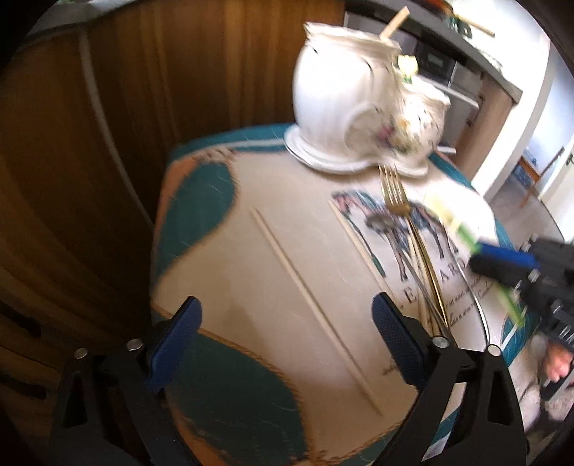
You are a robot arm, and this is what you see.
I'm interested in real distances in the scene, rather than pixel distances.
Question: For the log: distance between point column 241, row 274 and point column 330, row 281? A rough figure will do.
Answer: 65 millimetres

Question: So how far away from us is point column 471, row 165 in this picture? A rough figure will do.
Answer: 791 millimetres

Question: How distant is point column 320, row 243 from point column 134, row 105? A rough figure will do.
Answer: 412 millimetres

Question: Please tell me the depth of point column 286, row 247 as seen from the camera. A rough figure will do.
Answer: 174 millimetres

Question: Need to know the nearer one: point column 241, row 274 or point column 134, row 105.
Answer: point column 241, row 274

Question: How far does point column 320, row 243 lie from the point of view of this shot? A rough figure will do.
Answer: 179 millimetres

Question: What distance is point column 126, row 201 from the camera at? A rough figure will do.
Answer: 390 millimetres

